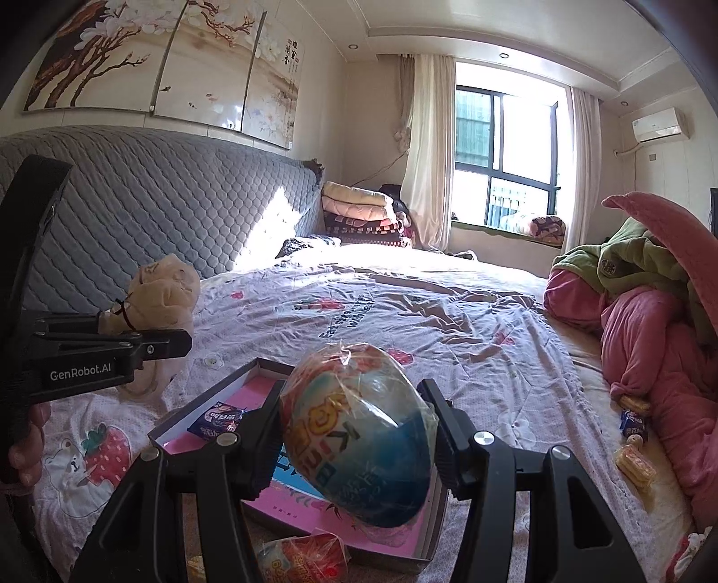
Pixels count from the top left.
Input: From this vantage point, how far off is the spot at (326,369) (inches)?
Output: 3.5
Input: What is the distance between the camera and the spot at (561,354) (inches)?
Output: 19.4
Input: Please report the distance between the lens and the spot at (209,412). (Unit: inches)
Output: 11.3
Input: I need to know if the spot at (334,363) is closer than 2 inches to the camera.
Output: No
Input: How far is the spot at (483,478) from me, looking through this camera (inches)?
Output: 2.2
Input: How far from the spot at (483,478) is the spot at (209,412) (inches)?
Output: 12.6
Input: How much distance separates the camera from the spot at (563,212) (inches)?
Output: 91.8
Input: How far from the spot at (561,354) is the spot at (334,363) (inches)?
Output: 24.6
